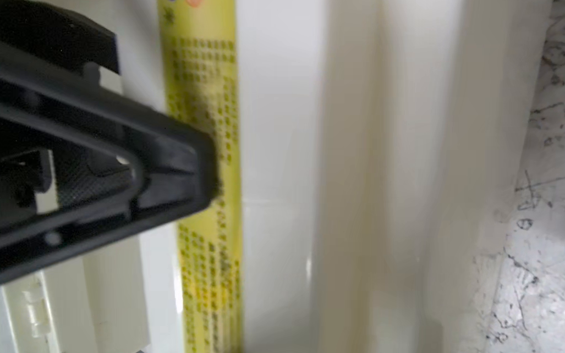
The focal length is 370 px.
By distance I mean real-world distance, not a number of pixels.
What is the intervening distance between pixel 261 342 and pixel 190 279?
0.029 metres

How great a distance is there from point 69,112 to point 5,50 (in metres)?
0.013

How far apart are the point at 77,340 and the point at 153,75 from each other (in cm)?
22.5

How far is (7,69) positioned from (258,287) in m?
0.058

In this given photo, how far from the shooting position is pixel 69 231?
0.090m

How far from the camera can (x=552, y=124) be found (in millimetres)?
111

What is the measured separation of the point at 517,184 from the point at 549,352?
6.3 cm

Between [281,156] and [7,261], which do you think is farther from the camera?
[7,261]

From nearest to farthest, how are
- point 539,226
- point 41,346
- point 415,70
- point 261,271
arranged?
point 415,70 < point 261,271 < point 539,226 < point 41,346

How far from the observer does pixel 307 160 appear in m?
0.067

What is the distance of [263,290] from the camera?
8.4cm

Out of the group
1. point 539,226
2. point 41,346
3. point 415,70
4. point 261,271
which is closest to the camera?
point 415,70

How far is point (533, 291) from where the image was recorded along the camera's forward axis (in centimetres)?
12.2

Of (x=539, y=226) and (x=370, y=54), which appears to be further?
(x=539, y=226)

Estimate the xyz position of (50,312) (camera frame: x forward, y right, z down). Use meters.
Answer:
(0.254, -0.132, 0.076)

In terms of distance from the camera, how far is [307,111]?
0.064 meters

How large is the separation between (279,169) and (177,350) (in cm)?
7.8

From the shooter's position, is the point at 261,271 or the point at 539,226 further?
the point at 539,226

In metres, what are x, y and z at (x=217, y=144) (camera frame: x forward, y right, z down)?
(0.087, -0.013, -0.006)

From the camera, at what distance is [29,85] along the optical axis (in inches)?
3.15

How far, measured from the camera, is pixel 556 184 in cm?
11.2

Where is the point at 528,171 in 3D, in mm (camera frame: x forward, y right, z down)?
(118, 89, -2)

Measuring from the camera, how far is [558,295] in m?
0.116
